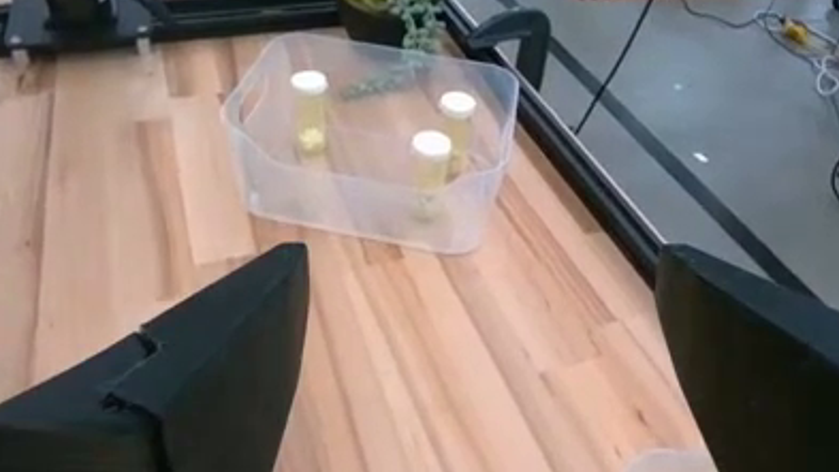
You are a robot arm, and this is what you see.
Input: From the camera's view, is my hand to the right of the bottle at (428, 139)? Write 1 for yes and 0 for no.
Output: 1
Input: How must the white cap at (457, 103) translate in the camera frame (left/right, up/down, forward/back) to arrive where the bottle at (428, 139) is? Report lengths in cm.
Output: Left: 2.3 centimeters, down: 2.8 centimeters and back: 3.6 centimeters
